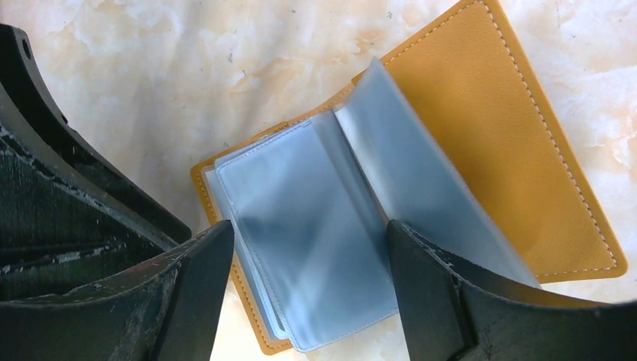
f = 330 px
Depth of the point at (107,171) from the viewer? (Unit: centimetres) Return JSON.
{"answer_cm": 14.7}
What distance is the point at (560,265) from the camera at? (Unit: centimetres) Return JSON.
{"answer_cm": 12.9}
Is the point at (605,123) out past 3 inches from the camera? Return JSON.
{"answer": true}
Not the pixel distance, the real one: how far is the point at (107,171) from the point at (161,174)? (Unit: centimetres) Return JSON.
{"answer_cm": 3.8}
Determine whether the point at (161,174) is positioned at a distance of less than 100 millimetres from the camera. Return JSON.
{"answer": false}
